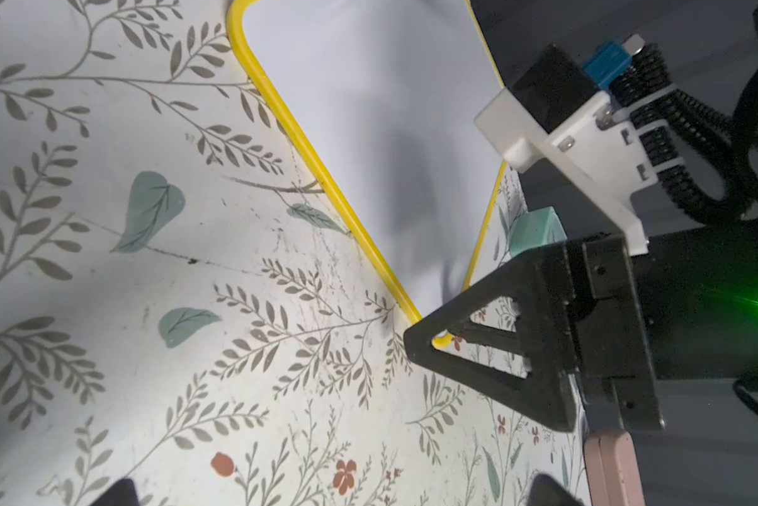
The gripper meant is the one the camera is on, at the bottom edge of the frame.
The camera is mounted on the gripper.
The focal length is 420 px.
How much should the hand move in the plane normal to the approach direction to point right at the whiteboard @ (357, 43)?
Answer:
1.7 cm right, then 8.0 cm up.
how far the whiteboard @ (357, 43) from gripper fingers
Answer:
23.5 cm.
